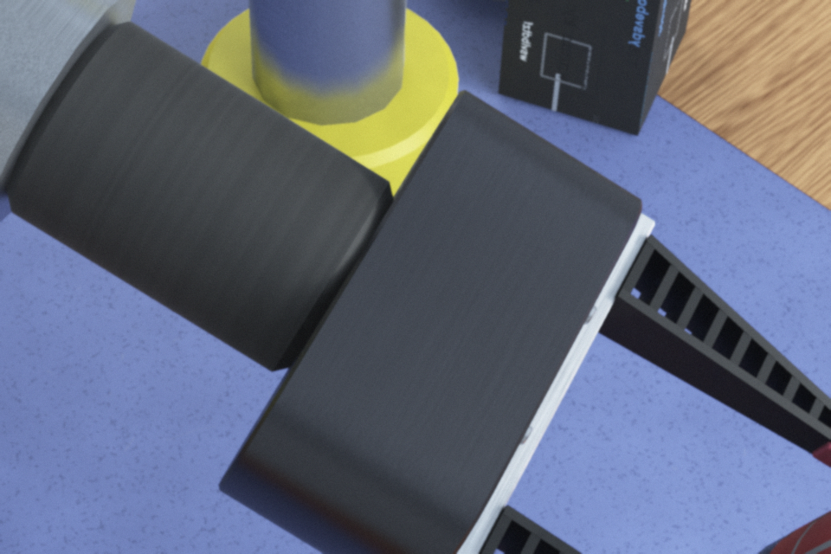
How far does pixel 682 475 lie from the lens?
2.505ft

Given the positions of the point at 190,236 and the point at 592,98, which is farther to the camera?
the point at 592,98

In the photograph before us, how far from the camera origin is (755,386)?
477 mm

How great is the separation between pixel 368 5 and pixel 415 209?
0.35m

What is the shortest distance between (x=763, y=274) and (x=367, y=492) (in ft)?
1.42

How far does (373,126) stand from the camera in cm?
82.8

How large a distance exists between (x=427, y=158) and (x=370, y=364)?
0.171 ft

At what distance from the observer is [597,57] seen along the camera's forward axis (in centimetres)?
85.0

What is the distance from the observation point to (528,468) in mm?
763

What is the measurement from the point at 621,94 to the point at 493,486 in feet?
1.49

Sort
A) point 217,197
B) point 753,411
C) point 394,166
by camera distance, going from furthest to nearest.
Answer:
point 394,166 > point 753,411 > point 217,197

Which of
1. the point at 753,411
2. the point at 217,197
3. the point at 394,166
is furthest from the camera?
the point at 394,166

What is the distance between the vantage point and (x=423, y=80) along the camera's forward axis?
846 millimetres

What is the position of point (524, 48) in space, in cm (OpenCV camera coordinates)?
(4.7, -9.9, 86.3)

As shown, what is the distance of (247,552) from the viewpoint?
2.414 feet

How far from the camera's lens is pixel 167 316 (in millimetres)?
805

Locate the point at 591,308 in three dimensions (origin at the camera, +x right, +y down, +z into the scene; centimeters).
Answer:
(4.0, 0.7, 45.2)

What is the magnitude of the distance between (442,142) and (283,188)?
0.04 m

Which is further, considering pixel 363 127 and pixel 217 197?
pixel 363 127

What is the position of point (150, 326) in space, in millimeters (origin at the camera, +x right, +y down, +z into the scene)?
(-107, 20, 802)

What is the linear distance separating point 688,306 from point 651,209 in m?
0.38

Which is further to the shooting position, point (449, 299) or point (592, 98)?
point (592, 98)

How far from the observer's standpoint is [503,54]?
0.87 m
